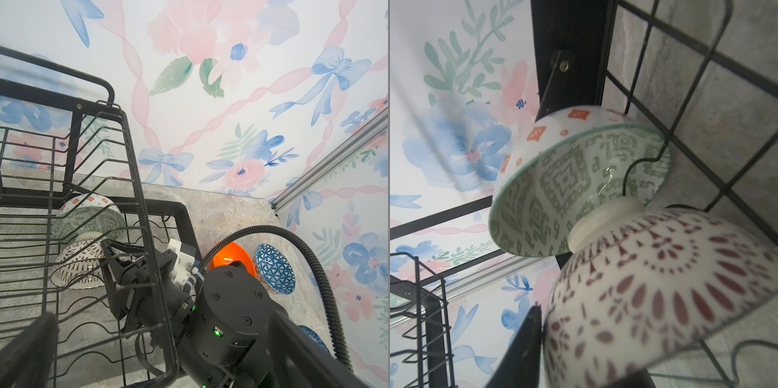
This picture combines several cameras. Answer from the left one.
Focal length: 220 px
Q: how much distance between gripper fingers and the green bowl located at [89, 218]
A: Approximately 0.275 m
